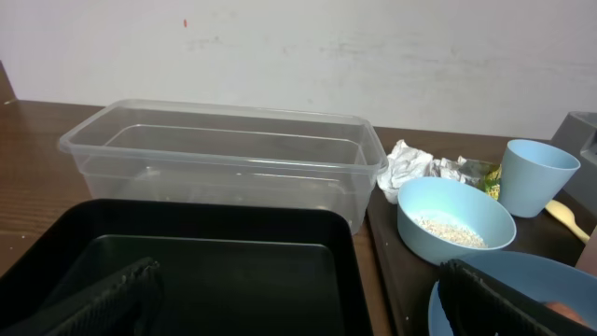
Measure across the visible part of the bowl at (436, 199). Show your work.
True span ≈ 11.9 cm
Edges: (398, 228), (499, 203)
Span in the image = √((499 - 398)² + (228 - 203)²) = 104 px
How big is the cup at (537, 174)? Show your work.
True span ≈ 10.0 cm
Edges: (523, 217), (547, 145)
Span in the image = √((547 - 523)² + (217 - 145)²) = 76 px
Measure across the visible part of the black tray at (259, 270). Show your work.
True span ≈ 26.8 cm
Edges: (16, 263), (359, 274)
Span in the image = √((359 - 16)² + (274 - 263)²) = 343 px
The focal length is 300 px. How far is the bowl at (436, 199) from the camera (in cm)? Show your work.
Distance = focal length · true span / span in the image = 300 · 11.9 / 104 = 34.3 cm
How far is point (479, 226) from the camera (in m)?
0.343
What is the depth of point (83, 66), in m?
0.563
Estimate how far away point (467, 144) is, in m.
0.585
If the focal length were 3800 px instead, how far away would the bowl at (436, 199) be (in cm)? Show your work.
Distance = focal length · true span / span in the image = 3800 · 11.9 / 104 = 434.8 cm
